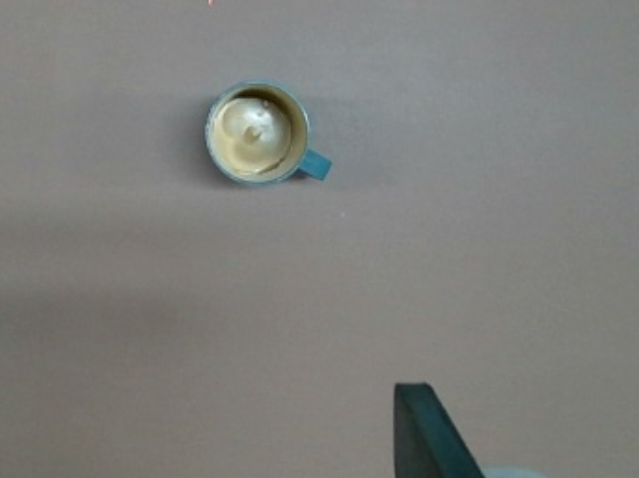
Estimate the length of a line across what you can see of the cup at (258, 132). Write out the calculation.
True size ≈ 9.1 cm
Opposite edges: (205, 137), (307, 128)
Size in the image = sqrt((307 - 205)^2 + (137 - 128)^2) = 102 px
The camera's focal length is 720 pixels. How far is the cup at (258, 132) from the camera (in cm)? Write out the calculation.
Distance = focal length * true size / size in the image = 720 * 9.1 / 102 = 64.2 cm
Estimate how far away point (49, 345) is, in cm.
65.6
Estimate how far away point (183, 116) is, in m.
0.660
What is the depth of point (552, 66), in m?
0.661
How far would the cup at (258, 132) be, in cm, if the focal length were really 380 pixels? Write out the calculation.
Distance = focal length * true size / size in the image = 380 * 9.1 / 102 = 33.9 cm
